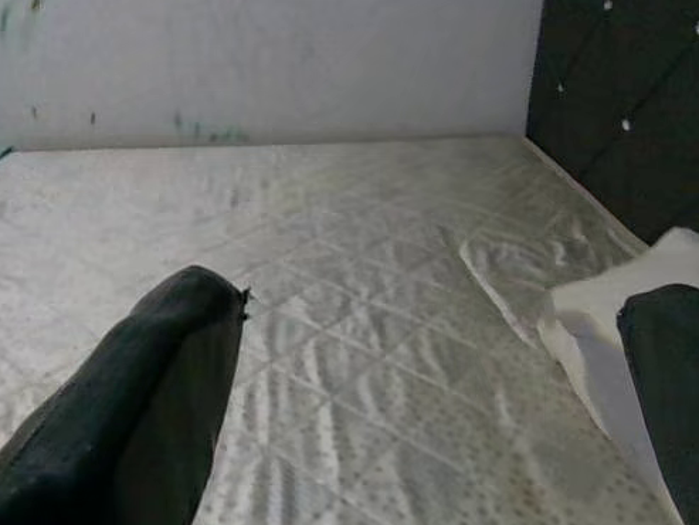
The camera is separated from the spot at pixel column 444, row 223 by 103.9 centimetres.
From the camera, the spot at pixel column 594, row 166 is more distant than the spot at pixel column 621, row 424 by 53.8 centimetres.
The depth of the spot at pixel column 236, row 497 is 55.9 centimetres.
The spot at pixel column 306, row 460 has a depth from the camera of 59.5 centimetres.
